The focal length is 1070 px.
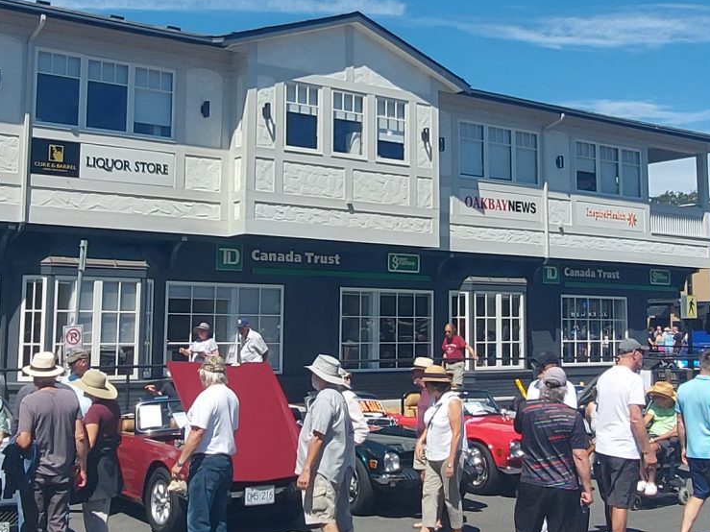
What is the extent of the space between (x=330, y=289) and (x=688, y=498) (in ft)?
33.8

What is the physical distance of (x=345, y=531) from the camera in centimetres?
864

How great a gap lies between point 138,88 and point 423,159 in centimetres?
547

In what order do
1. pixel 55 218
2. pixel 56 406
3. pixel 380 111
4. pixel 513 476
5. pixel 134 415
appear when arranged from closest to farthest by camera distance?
pixel 56 406, pixel 134 415, pixel 513 476, pixel 55 218, pixel 380 111

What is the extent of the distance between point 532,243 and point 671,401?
10.8 m

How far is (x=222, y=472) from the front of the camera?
27.2 feet

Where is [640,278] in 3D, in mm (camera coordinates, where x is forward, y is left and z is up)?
(24719, -6476, -244)

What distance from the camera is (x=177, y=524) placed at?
34.1 ft

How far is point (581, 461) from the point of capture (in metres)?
7.77

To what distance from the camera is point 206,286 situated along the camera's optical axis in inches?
711

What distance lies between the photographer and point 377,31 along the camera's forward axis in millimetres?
19144

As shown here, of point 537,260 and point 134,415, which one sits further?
point 537,260

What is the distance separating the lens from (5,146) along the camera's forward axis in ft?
51.7

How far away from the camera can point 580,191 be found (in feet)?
77.1

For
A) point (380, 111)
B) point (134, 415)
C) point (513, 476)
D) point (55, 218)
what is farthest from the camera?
point (380, 111)

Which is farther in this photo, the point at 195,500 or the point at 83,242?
the point at 83,242

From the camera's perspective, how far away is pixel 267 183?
58.1 ft

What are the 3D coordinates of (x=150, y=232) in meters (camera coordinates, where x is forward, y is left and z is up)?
(16.90, 3.25, 0.55)

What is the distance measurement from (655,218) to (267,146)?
1084 cm

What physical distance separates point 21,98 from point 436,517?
9.50 m

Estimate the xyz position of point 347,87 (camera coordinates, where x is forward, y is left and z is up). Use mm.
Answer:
(18805, 155, 3176)

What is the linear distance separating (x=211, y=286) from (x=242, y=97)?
10.6 feet
